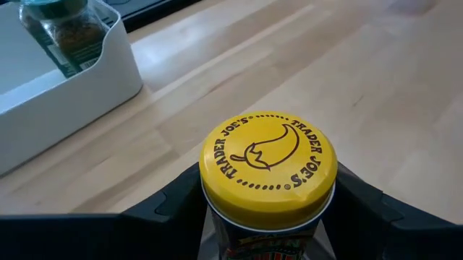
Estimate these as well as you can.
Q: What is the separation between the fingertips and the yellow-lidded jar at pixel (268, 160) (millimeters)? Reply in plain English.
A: Straight-line range from the fingertips to the yellow-lidded jar at pixel (268, 160): 30mm.
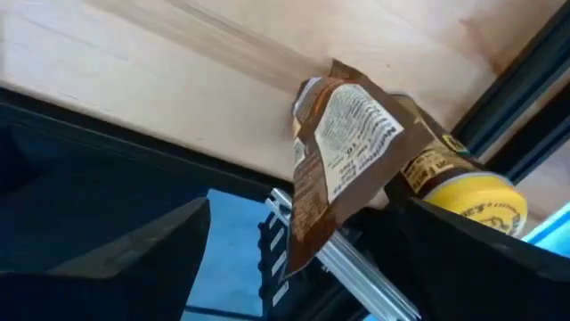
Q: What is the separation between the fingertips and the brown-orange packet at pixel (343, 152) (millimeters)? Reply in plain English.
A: Straight-line range from the fingertips to the brown-orange packet at pixel (343, 152): 26mm.
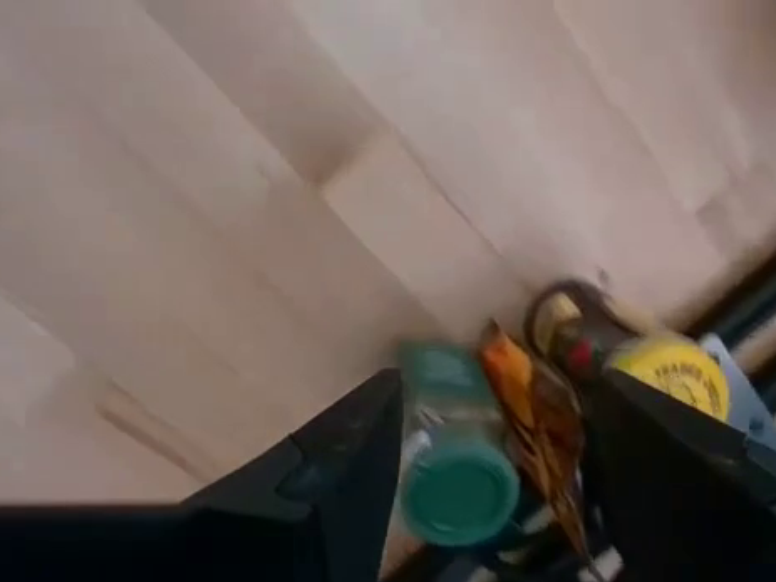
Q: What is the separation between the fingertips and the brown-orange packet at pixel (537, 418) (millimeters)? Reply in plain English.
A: Straight-line range from the fingertips to the brown-orange packet at pixel (537, 418): 121mm.
